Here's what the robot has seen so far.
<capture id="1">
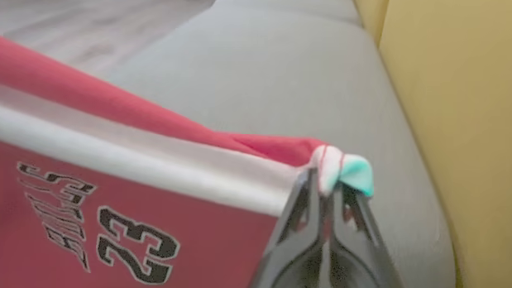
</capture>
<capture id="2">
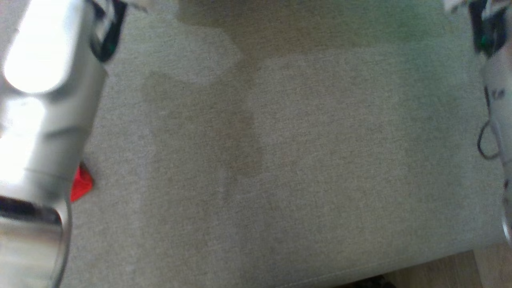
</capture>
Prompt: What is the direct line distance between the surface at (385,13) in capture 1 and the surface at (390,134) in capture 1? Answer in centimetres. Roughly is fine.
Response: 81

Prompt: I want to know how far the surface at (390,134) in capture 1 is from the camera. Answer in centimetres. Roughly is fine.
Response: 61

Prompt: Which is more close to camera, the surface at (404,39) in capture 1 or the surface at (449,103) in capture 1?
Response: surface at (449,103) in capture 1

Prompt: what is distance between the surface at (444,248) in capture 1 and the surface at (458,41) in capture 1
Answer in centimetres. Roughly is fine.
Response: 33

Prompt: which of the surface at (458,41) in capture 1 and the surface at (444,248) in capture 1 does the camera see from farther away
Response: surface at (458,41) in capture 1

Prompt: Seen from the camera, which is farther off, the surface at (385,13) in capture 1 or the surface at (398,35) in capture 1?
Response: surface at (385,13) in capture 1

